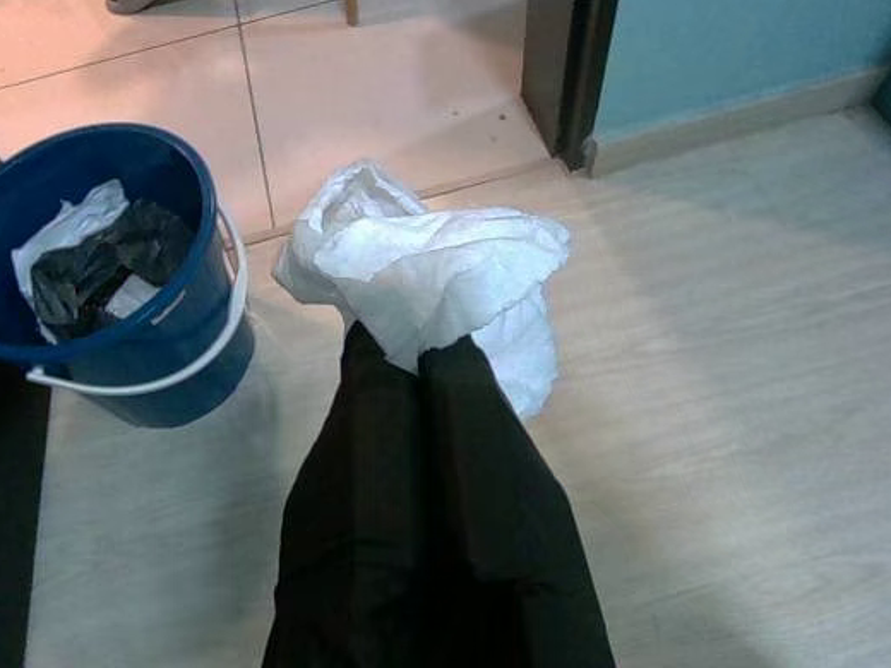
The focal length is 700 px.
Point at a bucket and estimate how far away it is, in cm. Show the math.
Position in the image: (170, 360)
Opposite edges: (53, 385), (177, 137)
Size in the image = √((177 - 53)² + (385 - 137)²) = 277 px
True size ≈ 28.1 cm
Distance from the camera = focal length × true size / size in the image = 700 × 28.1 / 277 = 71.0 cm
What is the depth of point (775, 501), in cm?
71.9
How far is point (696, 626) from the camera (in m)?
0.67
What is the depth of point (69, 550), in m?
0.80
